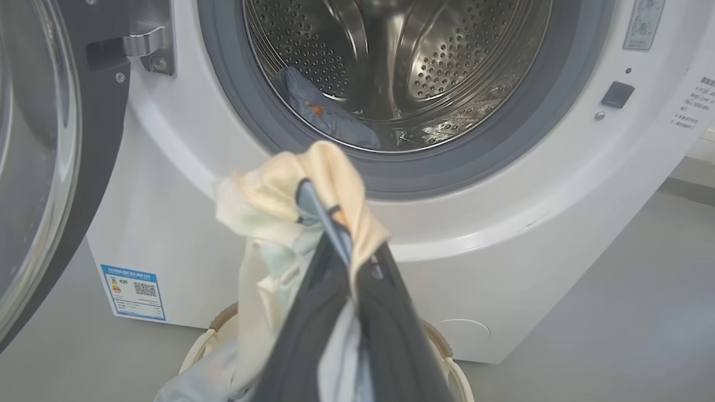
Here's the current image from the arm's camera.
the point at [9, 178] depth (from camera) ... 168 mm.
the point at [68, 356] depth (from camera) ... 491 mm.
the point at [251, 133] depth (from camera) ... 346 mm.
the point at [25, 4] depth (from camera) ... 130 mm.
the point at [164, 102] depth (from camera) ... 321 mm.
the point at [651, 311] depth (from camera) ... 783 mm.
